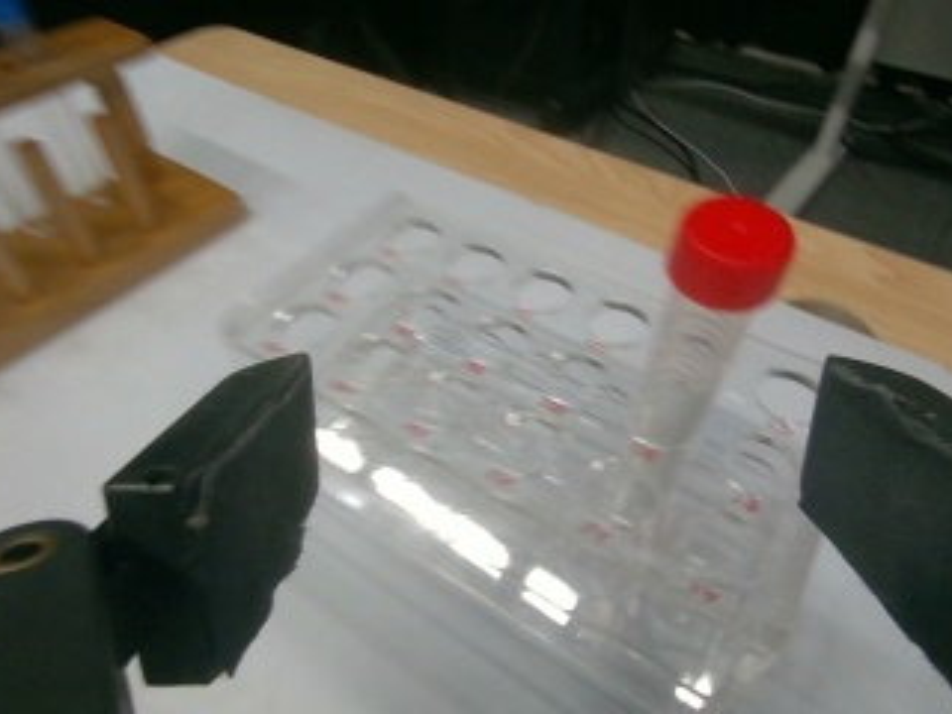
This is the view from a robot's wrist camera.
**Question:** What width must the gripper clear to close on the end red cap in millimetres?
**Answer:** 19

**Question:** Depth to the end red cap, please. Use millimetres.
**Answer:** 111

